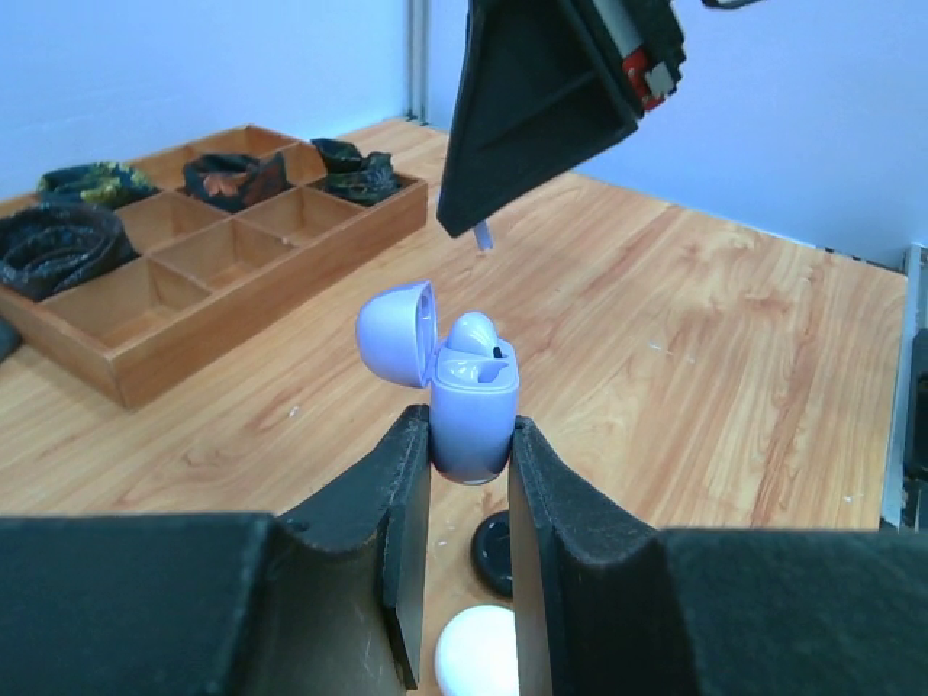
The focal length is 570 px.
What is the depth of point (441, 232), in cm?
59.5
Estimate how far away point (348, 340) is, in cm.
44.8
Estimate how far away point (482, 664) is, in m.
0.25
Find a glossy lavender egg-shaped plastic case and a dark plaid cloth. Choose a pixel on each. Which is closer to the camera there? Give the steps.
Glossy lavender egg-shaped plastic case: at (469, 369), depth ≈ 13.0 cm
Dark plaid cloth: at (229, 181), depth ≈ 49.2 cm
Comparison: 13.0 < 49.2
Closer: glossy lavender egg-shaped plastic case
